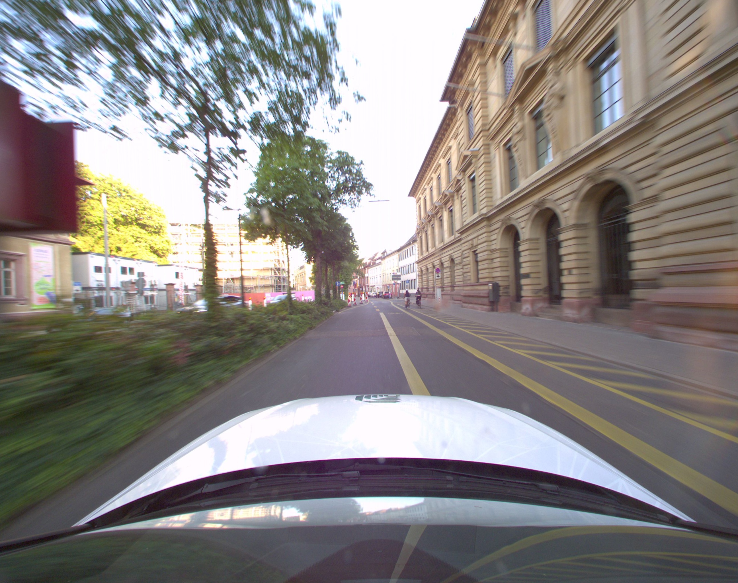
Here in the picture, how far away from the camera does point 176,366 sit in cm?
423

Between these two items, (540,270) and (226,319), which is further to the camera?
(540,270)

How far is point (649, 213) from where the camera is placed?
7350mm

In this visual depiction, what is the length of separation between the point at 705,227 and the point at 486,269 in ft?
35.6

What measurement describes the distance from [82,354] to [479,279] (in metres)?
18.0

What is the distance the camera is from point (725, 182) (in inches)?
222

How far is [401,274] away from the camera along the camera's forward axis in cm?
6652

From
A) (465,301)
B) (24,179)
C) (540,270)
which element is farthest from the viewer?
(465,301)

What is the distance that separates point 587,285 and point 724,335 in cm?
456

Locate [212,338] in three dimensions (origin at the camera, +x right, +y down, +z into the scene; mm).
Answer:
(-3215, 947, 5499)

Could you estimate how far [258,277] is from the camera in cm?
5350

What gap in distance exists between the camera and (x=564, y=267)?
34.6 feet

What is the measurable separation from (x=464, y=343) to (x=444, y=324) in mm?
4477

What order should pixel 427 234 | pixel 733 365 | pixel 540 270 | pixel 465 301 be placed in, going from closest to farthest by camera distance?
1. pixel 733 365
2. pixel 540 270
3. pixel 465 301
4. pixel 427 234

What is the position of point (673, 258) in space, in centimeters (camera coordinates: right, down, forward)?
(723, -74, 666)

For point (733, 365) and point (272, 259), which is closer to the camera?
point (733, 365)

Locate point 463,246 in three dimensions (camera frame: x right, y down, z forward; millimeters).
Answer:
(6646, -3155, 20521)

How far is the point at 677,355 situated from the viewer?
5585 millimetres

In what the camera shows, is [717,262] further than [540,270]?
No

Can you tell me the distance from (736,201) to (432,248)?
2774cm

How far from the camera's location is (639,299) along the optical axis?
7775mm

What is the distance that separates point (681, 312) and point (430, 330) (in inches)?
256

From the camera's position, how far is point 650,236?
7.40 metres
